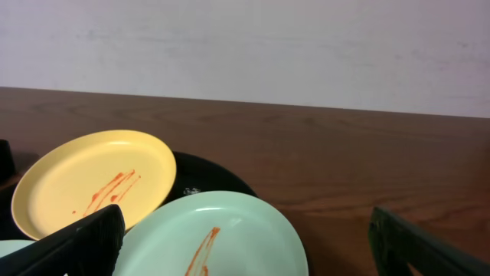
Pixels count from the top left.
How far should I advance the hand so its fingertips are level with the yellow plate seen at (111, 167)?
Answer:
About 22.8 cm.
Should you shift left or right to be lined up with the yellow plate?
Answer:
Left.
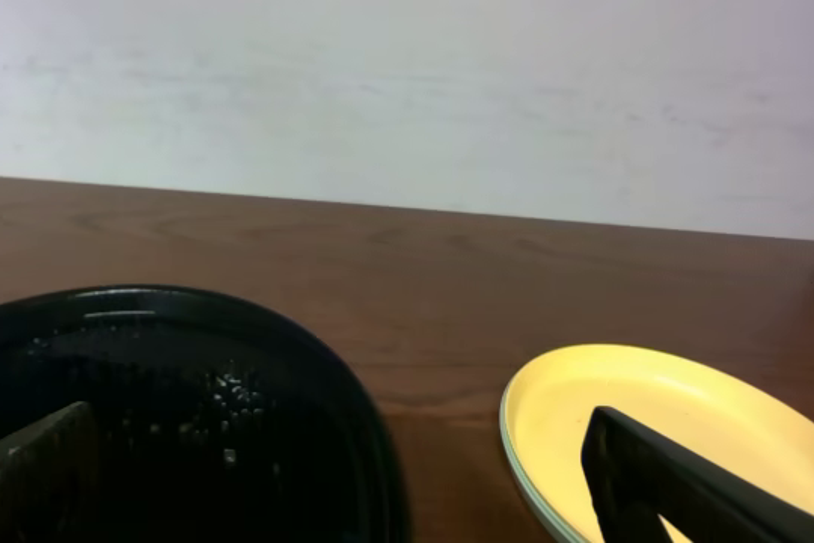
How far should I advance the hand so its fingertips are level with the yellow plate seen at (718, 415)?
Answer:
About 18.1 cm.
Should you shift left or right to be lined up with the yellow plate?
Answer:
Right.
